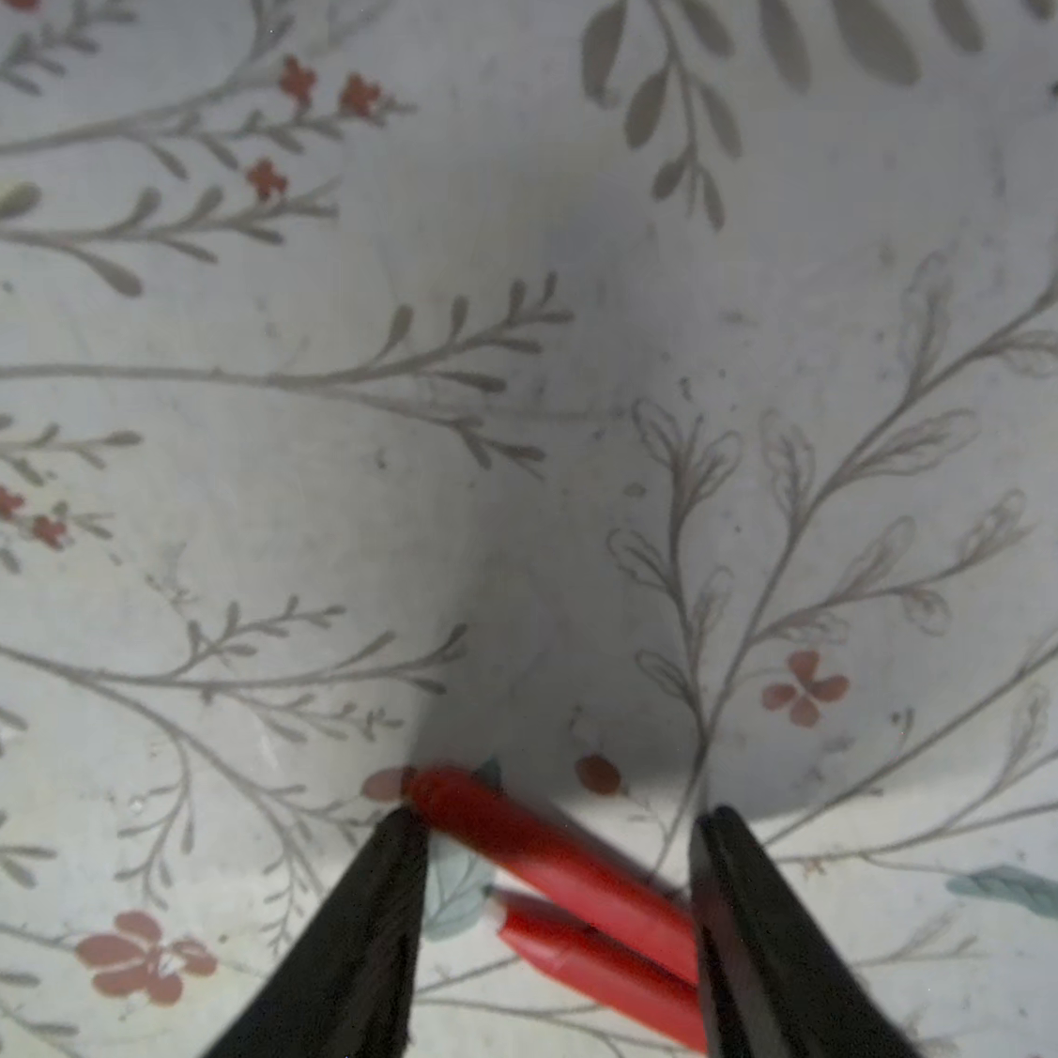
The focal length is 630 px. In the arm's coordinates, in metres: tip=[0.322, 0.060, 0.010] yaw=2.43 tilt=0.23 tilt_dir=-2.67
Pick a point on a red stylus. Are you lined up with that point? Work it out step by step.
Red stylus: at (463, 809)
Spot straight below the gripper: (574, 835)
Error right in the image ≈ -0.017 m
Error up in the image ≈ 0.007 m
Image right, in the arm's axes = (cos(yaw), sin(yaw)) = (cos(2.43), sin(2.43)) = (-0.757, 0.653)
Image up, in the arm's axes = (-sin(yaw), cos(yaw)) = (-0.653, -0.757)
Move = error right × image right + error up × image up = -0.017 × (-0.757, 0.653) + 0.007 × (-0.653, -0.757) = (0.008, -0.016) m
Target = tip + move = (0.322, 0.060) + (0.008, -0.016) = (0.330, 0.044) m
Length of the move = √(0.008² + (-0.016)²) = 0.018 m
Lined up (within 0.02 m)? 0.018 < 0.02, so yes
